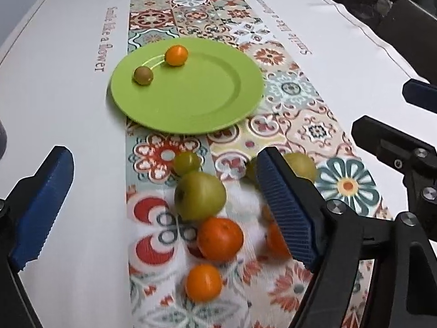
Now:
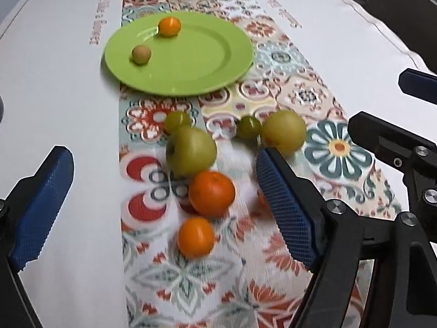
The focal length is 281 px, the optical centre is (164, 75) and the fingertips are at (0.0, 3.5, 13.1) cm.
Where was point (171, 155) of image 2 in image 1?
[180, 200]
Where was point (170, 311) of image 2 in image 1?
out of view
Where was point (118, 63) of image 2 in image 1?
[124, 94]
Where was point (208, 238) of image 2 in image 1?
[215, 282]
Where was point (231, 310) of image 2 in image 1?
out of view
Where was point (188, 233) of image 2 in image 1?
[195, 278]
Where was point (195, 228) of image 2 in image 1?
[202, 273]
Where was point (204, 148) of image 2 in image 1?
[213, 195]
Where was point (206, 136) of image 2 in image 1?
[216, 180]
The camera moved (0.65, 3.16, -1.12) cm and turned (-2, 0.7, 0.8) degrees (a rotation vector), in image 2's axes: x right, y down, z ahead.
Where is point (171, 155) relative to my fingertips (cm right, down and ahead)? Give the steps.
In image 1: (180, 200)
Lens distortion: too large to triangulate
Depth ≈ 24.7 cm
Right of the camera ≈ 0.6 cm
Down from the camera ≈ 7.2 cm
From the fingertips = (right, down, depth) - fingertips = (0.6, 7.2, 24.7) - (0.0, 3.5, 13.1) = (0.6, 3.7, 11.6) cm
Between the fingers? no
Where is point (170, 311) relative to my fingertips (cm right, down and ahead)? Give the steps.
In image 1: out of view, so can't triangulate
Depth ≈ 16.0 cm
Right of the camera ≈ 0.4 cm
Down from the camera ≈ 18.2 cm
From the fingertips = (right, down, depth) - fingertips = (0.4, 18.2, 16.0) - (0.0, 3.5, 13.1) = (0.4, 14.7, 2.9) cm
Between the fingers? no
